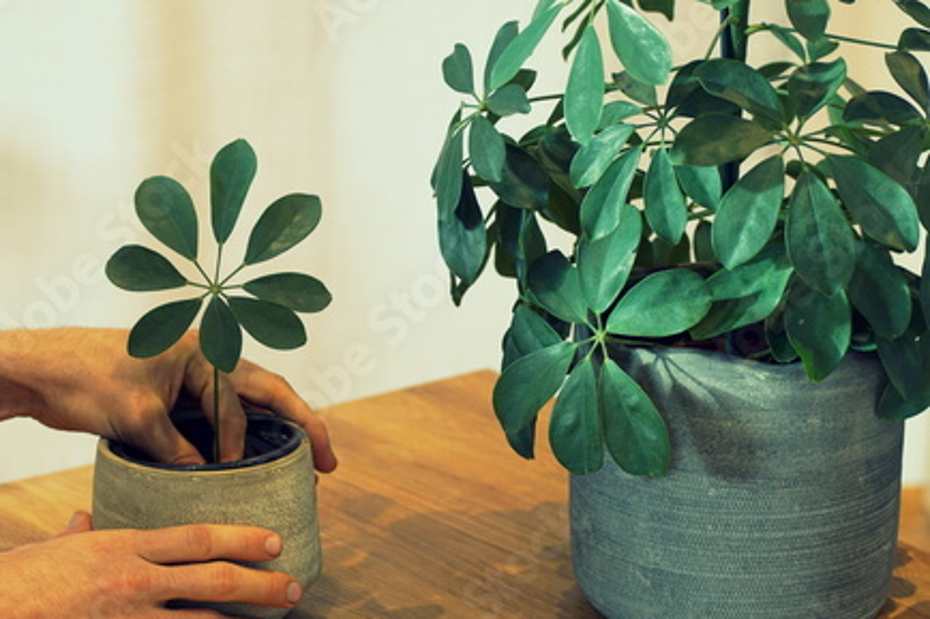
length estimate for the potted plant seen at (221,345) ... 25.7cm
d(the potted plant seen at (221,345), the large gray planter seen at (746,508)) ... 30.4cm
